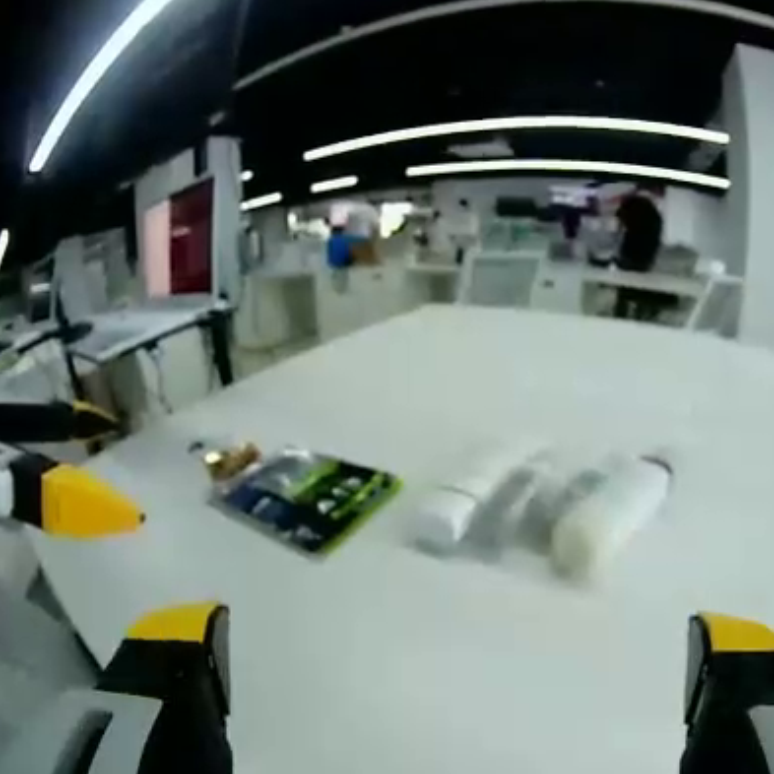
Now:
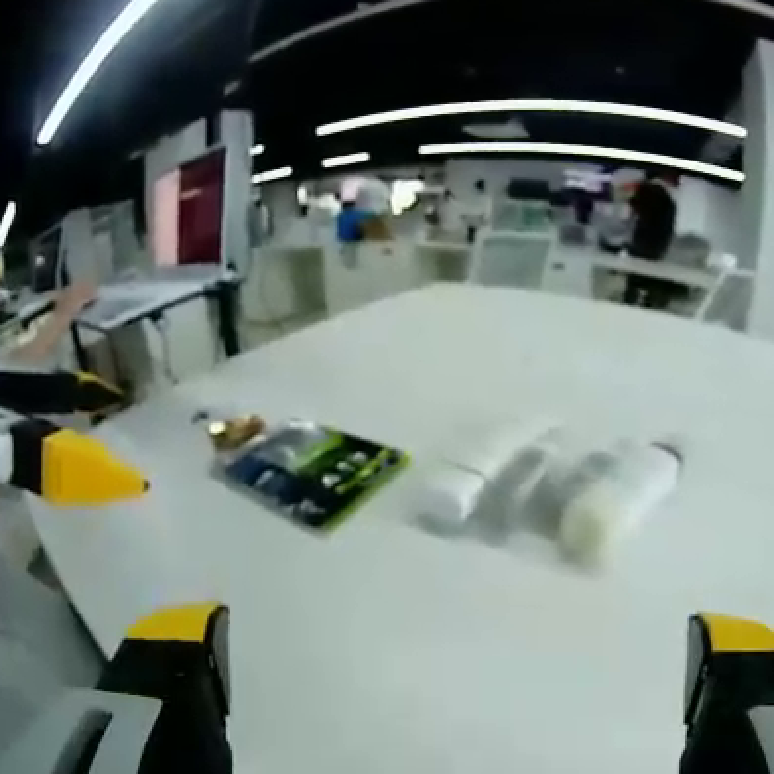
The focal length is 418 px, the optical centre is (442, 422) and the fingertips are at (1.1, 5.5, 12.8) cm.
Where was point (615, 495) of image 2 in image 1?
[605, 511]
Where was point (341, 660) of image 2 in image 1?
[340, 678]
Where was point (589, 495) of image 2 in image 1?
[579, 512]
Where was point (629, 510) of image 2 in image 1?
[619, 525]
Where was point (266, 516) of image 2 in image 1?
[264, 543]
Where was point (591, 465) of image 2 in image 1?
[581, 482]
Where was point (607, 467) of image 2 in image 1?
[597, 483]
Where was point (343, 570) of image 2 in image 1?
[341, 592]
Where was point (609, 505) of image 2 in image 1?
[599, 521]
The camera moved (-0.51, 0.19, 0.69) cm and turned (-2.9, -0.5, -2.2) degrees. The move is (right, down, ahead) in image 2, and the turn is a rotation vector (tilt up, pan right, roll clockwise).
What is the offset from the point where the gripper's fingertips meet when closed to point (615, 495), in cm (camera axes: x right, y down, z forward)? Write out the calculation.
In image 1: (605, 511)
Lens distortion: too large to triangulate
Depth by eye ≈ 26.6 cm
Right of the camera ≈ 11.8 cm
Down from the camera ≈ 5.0 cm
Offset = (right, down, depth) − fingertips = (11.8, 5.0, 26.6) − (1.1, 5.5, 12.8) = (10.7, -0.5, 13.8) cm
Between the fingers? no
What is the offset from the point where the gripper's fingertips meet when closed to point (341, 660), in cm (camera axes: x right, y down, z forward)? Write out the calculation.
In image 1: (340, 678)
Lens distortion: too large to triangulate
Depth by eye ≈ 19.7 cm
Right of the camera ≈ -5.5 cm
Down from the camera ≈ 13.0 cm
Offset = (right, down, depth) − fingertips = (-5.5, 13.0, 19.7) − (1.1, 5.5, 12.8) = (-6.6, 7.5, 6.9) cm
Between the fingers? no
